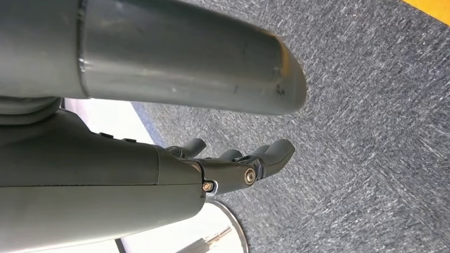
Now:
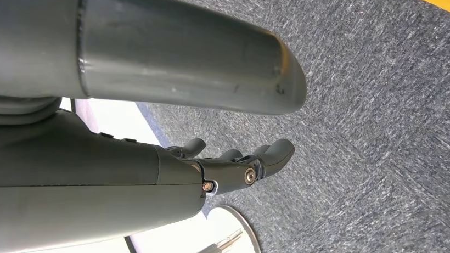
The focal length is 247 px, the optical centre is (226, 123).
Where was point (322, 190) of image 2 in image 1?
[309, 188]
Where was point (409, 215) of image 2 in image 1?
[391, 214]
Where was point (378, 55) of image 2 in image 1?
[369, 58]
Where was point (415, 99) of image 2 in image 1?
[402, 102]
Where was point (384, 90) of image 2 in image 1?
[373, 93]
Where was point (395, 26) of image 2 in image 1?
[386, 30]
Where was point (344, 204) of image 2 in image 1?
[330, 202]
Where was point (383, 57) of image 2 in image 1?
[373, 60]
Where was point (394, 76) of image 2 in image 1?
[383, 79]
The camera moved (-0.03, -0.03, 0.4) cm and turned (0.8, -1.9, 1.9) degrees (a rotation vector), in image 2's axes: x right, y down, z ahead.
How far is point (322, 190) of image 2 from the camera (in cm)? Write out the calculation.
In image 1: (309, 188)
Lens distortion: small
With the camera's turn undone = (309, 188) rotated by (-0.8, 1.9, -1.9) degrees = (321, 190)
Parallax in x = 321 - 322 = -1 px, too small to triangulate
Depth ≈ 52.9 cm
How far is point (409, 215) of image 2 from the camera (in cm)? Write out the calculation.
In image 1: (391, 214)
Lens distortion: small
With the camera's turn undone = (391, 214) rotated by (-0.8, 1.9, -1.9) degrees = (407, 214)
Parallax in x = 407 - 409 = -2 px, too small to triangulate
Depth ≈ 42.9 cm
